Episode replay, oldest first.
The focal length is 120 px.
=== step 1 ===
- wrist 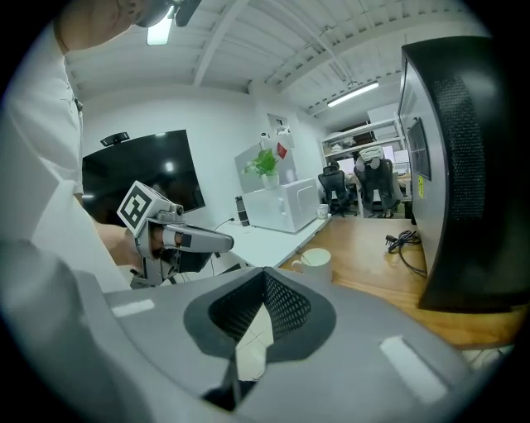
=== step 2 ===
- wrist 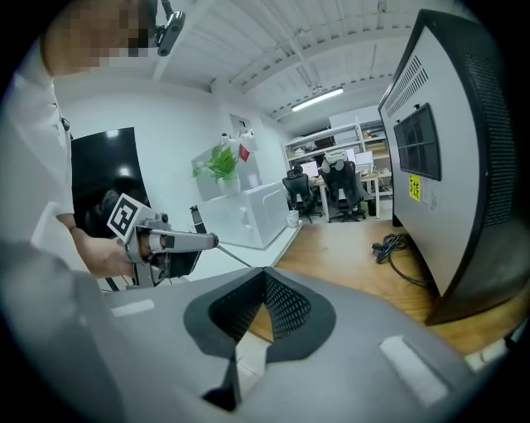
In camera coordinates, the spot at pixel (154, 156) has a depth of 0.96m.
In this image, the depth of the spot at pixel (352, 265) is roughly 0.33m.
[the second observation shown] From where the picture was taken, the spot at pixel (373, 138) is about 1.89m away.
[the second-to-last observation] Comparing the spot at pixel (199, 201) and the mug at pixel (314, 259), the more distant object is the spot at pixel (199, 201).
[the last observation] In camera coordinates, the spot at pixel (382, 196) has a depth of 2.20m.
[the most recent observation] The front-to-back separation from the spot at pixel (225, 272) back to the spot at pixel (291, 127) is 2.96m.
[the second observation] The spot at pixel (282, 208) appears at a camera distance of 0.66m.
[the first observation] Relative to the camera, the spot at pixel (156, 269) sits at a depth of 0.15m.
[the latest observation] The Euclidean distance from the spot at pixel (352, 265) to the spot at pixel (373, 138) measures 2.97m.
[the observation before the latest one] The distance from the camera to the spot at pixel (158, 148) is 0.76m.
